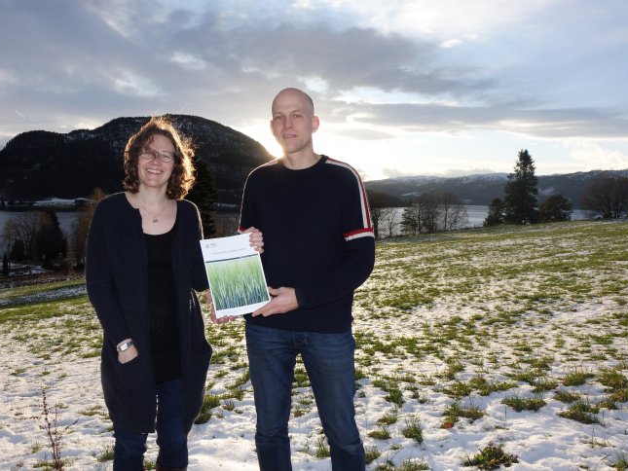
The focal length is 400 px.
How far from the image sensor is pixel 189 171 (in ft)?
12.1

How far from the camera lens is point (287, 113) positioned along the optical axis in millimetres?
3204

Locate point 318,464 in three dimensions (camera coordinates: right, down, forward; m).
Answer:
(0.05, 2.59, 4.50)

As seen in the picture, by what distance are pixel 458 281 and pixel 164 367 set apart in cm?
1833

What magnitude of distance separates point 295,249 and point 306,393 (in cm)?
449

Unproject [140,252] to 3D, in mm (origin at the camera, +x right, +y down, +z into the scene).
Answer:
(-1422, 139, 3196)

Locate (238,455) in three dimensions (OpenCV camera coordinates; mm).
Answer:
(-910, 2629, 4709)

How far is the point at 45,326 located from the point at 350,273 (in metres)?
16.7

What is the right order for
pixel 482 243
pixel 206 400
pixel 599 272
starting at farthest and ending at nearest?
pixel 482 243 > pixel 599 272 > pixel 206 400

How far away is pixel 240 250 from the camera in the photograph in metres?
3.25

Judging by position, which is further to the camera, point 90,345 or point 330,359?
point 90,345

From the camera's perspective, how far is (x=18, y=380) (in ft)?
28.4

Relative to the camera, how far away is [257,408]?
3376 millimetres

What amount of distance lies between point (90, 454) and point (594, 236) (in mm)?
41940

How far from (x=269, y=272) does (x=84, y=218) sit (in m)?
59.8

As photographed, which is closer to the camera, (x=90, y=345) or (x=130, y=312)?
(x=130, y=312)

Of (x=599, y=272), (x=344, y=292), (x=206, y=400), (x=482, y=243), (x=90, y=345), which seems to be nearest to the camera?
(x=344, y=292)

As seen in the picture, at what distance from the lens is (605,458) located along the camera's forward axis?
448cm

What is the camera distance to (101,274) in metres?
3.12

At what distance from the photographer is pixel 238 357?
30.6 ft

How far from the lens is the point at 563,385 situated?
6810 mm

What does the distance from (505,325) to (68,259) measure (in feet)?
193

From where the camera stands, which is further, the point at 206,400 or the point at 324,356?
the point at 206,400
